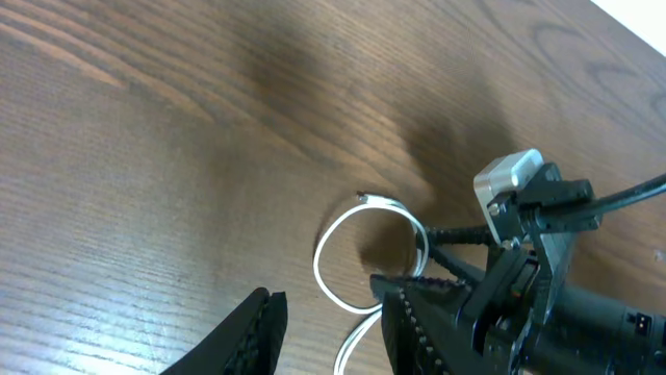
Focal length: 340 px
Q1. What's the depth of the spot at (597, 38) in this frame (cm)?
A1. 44.3 cm

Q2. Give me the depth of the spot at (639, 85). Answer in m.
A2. 0.468 m

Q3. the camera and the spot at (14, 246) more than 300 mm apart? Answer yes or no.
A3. no

